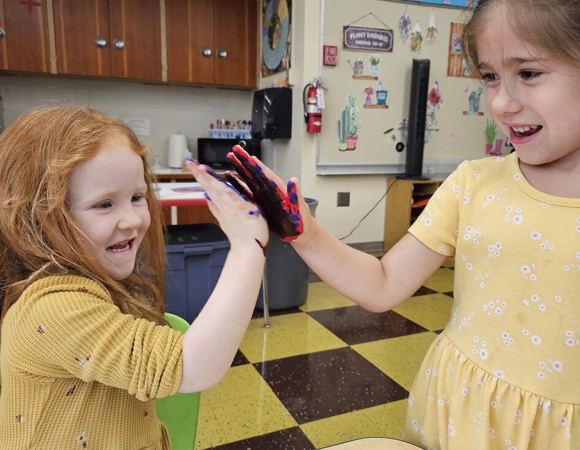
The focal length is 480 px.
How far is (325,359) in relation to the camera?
85.5 inches

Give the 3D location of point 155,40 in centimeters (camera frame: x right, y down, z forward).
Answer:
(-111, -151, 393)

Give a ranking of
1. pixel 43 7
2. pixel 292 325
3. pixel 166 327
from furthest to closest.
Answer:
pixel 43 7 → pixel 292 325 → pixel 166 327

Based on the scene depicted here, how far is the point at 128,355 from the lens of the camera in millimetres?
558

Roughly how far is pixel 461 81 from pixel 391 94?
66cm

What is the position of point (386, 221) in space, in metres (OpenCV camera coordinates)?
(0.81, -0.03, 4.00)

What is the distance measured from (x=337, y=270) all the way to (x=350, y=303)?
2.17 meters

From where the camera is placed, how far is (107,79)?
13.6ft

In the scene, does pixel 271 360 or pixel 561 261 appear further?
pixel 271 360

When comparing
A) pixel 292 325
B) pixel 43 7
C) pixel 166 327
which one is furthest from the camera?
pixel 43 7

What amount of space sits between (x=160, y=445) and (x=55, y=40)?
3.78 metres

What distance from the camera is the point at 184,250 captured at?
2316 millimetres

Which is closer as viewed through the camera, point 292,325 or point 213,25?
point 292,325

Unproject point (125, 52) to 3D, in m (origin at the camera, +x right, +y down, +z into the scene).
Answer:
(-1.33, -1.39, 3.86)

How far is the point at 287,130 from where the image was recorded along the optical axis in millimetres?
3673

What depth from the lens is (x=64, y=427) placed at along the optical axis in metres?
0.64

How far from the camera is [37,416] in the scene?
634 mm

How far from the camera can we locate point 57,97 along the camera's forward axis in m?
4.03

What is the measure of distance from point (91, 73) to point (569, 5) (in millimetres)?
3869

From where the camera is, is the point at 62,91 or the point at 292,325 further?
the point at 62,91

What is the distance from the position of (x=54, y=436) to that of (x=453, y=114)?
393 cm

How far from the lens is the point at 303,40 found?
3435 mm

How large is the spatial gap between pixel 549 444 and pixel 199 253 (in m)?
1.89
